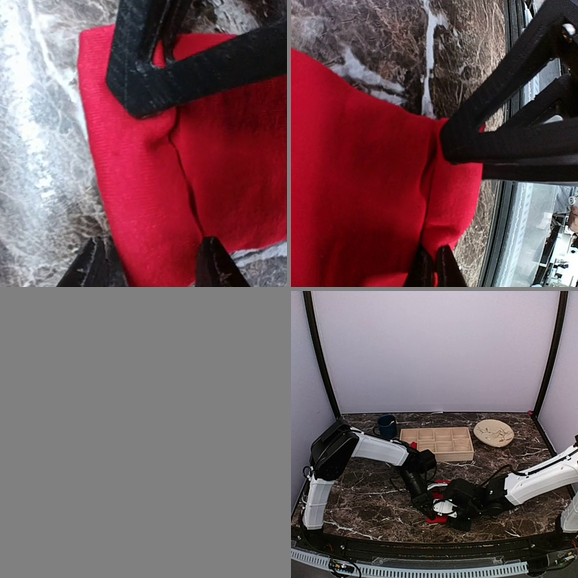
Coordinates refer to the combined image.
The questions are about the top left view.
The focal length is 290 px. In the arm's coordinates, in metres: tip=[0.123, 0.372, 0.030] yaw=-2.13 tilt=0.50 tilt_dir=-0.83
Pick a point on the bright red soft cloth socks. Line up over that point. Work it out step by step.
Bright red soft cloth socks: at (268, 151)
Going straight down, the gripper lands at: (152, 247)
Gap right in the image ≈ 0.040 m
Gap up in the image ≈ 0.029 m
Image right, in the arm's axes = (cos(yaw), sin(yaw)) = (cos(-2.13), sin(-2.13)) = (-0.531, -0.848)
Image up, in the arm's axes = (-sin(yaw), cos(yaw)) = (0.848, -0.531)
Move = gap right * image right + gap up * image up = 0.040 * (-0.531, -0.848) + 0.029 * (0.848, -0.531) = (0.003, -0.049) m
New position = tip + move = (0.123, 0.372) + (0.003, -0.049) = (0.126, 0.323) m
Distance to move = sqrt(0.003^2 + (-0.049)^2) = 0.049 m
Lined up before the move (within 0.02 m)? 0.049 >= 0.02, so no
